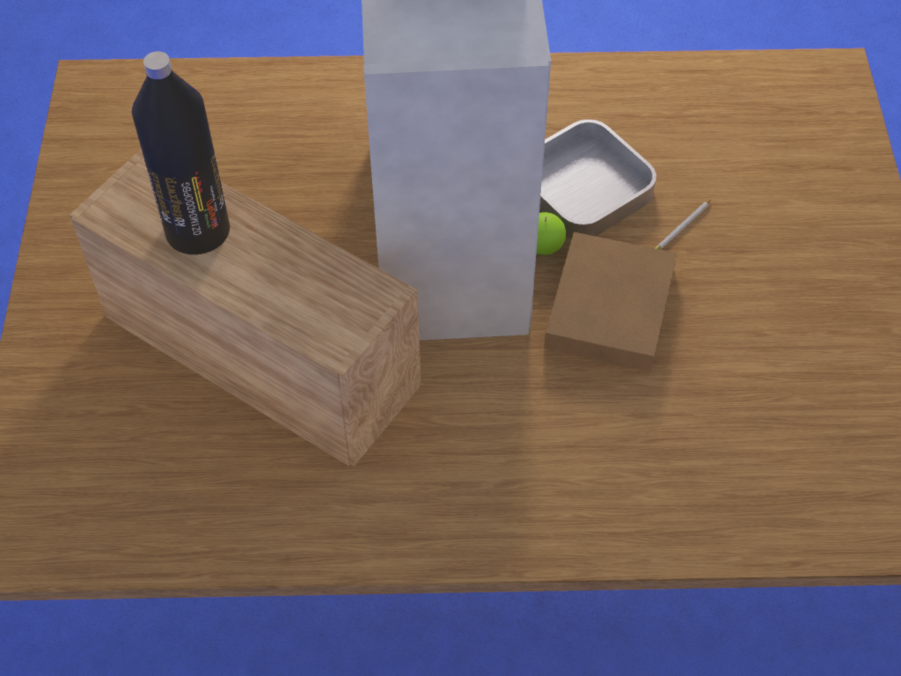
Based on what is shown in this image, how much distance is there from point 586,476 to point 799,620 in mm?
779

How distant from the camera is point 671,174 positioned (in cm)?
221.8

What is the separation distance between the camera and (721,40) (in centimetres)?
331.9

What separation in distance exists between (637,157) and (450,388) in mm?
514

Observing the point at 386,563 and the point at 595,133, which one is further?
the point at 595,133

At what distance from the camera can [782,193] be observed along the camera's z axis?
2.195m

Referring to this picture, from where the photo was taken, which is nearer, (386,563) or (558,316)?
(386,563)

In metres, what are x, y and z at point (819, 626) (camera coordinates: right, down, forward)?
(0.663, 0.518, 2.453)

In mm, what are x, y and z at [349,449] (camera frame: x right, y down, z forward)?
(-138, 153, 1876)

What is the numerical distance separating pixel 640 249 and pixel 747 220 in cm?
20.6

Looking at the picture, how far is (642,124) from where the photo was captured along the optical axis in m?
2.282

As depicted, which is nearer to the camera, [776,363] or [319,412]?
[319,412]

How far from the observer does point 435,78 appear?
1596 millimetres

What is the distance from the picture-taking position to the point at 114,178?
75.14 inches

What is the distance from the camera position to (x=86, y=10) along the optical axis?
133.36 inches

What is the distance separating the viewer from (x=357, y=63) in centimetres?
236.7

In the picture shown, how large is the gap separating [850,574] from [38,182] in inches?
54.53

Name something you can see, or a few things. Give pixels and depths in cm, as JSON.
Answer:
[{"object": "box", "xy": [611, 301], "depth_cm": 202.2}, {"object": "pencil", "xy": [683, 225], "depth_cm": 214.6}]
